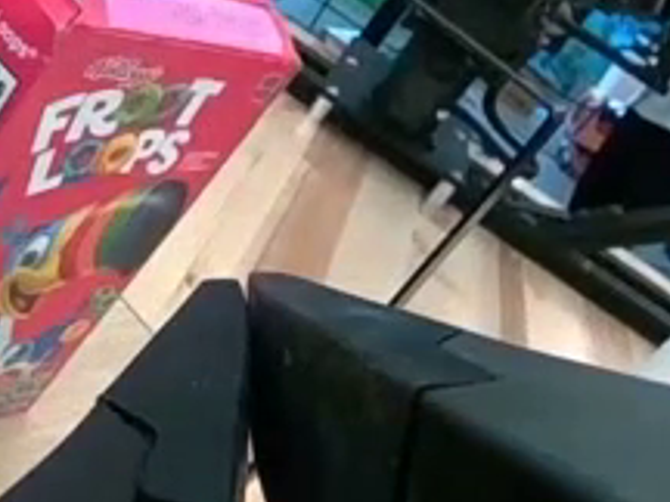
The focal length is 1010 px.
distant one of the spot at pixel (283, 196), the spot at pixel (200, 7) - the spot at pixel (283, 196)
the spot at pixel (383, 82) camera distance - 78.0 centimeters
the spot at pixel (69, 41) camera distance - 15.7 centimeters
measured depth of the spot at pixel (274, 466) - 9.1 centimeters
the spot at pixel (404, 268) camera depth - 61.8 centimeters
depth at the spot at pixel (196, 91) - 19.4 centimeters
